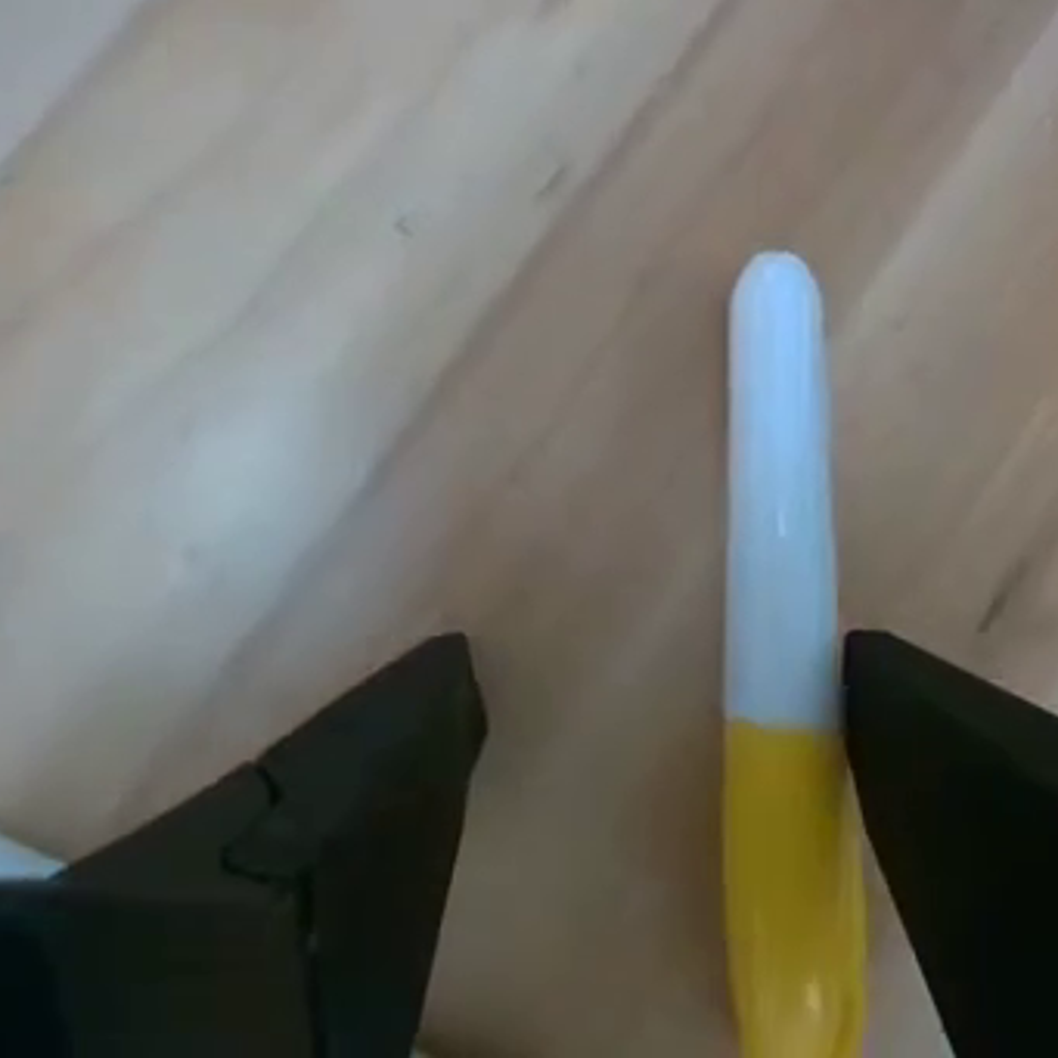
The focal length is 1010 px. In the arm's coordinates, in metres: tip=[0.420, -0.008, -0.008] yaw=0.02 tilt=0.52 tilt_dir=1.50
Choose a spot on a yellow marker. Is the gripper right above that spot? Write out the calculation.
Yellow marker: at (795, 919)
Spot straight below the gripper: (664, 684)
Error right in the picture ≈ 0.012 m
Error up in the picture ≈ -0.022 m
Picture right, in the arm's axes = (cos(yaw), sin(yaw)) = (cos(0.02), sin(0.02)) = (1.000, 0.020)
Picture up, in the arm's axes = (-sin(yaw), cos(yaw)) = (-0.020, 1.000)
Move = error right * picture right + error up * picture up = 0.012 * (1.000, 0.020) + (-0.022) * (-0.020, 1.000) = (0.012, -0.022) m
New position = tip + move = (0.420, -0.008) + (0.012, -0.022) = (0.432, -0.030) m
Distance to move = sqrt(0.012^2 + (-0.022)^2) = 0.025 m
Lined up (within 0.02 m)? 0.025 >= 0.02, so no
